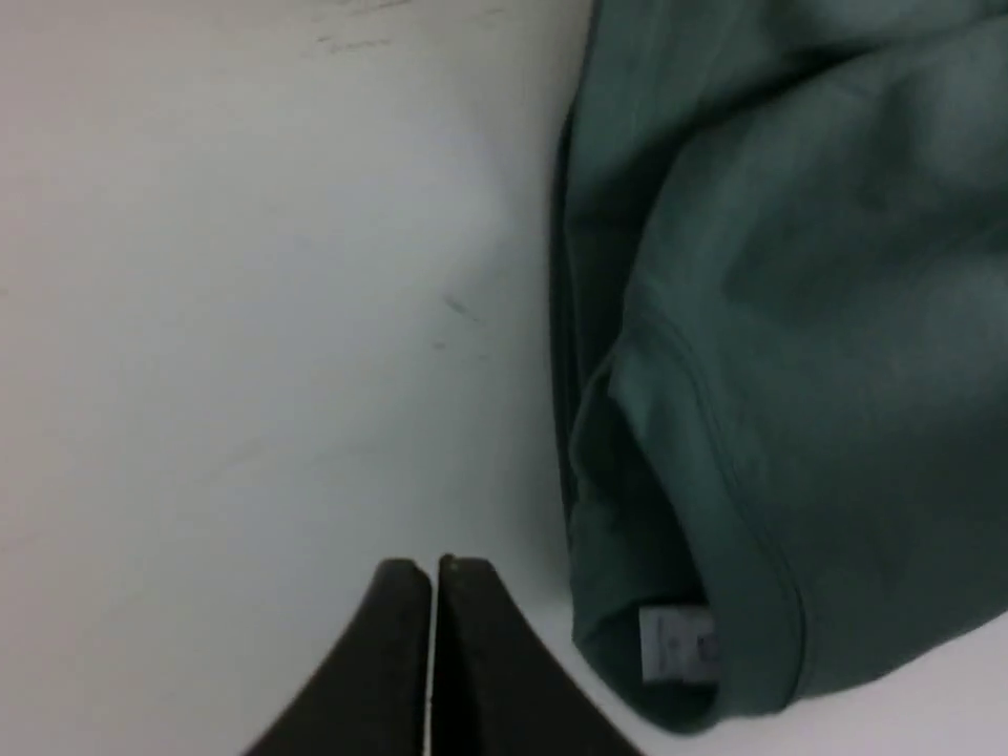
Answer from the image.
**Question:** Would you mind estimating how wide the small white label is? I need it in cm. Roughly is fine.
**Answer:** 2

